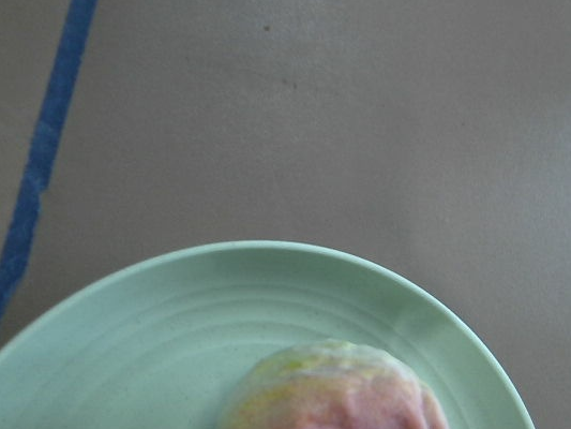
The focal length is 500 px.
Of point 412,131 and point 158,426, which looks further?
point 412,131

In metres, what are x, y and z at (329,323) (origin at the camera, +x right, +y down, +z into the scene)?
(0.018, 0.044, 0.199)

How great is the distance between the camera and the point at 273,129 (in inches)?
8.42

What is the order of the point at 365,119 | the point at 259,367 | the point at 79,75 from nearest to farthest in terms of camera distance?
the point at 259,367
the point at 79,75
the point at 365,119

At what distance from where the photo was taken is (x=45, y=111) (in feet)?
0.649

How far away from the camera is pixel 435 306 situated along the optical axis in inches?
7.28

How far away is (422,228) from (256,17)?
0.391ft

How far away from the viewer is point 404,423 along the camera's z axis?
5.51 inches

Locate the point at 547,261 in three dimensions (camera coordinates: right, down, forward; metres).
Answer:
(0.124, 0.022, 0.232)

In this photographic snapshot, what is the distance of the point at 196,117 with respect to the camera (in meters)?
0.208

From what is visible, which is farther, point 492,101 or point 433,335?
point 492,101

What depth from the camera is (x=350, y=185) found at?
0.714 feet

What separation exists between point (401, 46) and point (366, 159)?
5.7cm

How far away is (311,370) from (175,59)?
0.138 meters

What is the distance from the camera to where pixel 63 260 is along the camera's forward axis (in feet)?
0.634

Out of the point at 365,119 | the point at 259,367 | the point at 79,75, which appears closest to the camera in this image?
the point at 259,367

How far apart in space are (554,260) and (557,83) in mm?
87

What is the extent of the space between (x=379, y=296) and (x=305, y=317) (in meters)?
0.031

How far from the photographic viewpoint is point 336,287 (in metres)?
0.192

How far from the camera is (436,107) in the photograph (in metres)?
0.229

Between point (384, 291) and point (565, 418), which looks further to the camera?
point (565, 418)

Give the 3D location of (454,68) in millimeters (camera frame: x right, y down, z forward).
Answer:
(80, -69, 233)

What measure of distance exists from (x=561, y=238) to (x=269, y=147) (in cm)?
14.6
